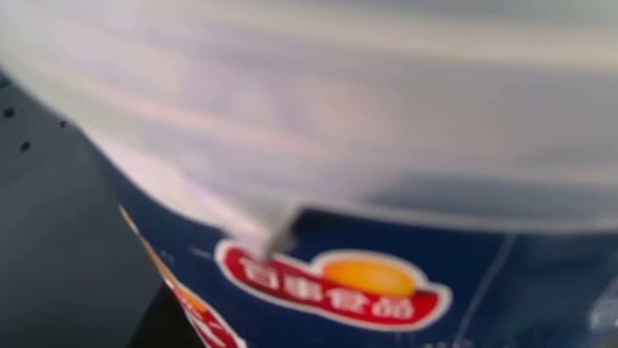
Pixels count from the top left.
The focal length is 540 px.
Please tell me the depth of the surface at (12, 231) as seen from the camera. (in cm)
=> That's 29.6 centimeters.
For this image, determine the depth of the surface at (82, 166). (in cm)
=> The surface at (82, 166) sits about 32.2 centimeters away.
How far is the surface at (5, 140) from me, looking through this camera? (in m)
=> 0.291 meters from the camera.
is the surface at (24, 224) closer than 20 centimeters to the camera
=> nope
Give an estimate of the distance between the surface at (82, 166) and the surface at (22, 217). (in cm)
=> 4.4 centimeters or so.
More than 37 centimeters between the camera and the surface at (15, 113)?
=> nope
